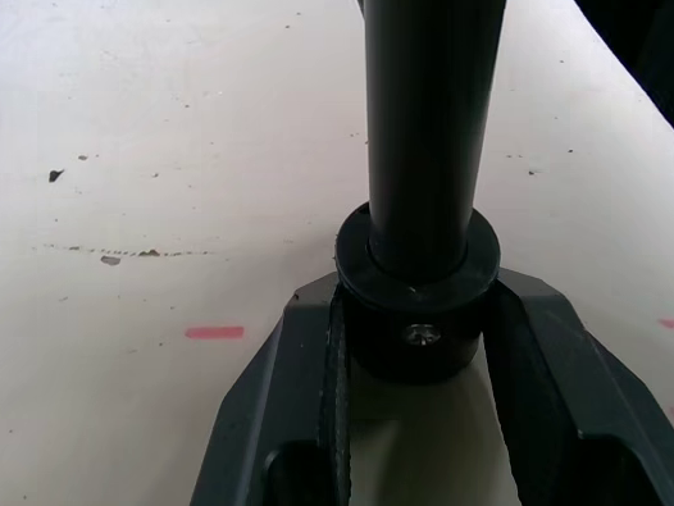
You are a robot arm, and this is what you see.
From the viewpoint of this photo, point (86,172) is 122 mm away.
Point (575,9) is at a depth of 183 mm.
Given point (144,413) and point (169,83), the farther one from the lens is point (169,83).
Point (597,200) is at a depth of 117 mm.
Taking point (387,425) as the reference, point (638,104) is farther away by 62 mm.
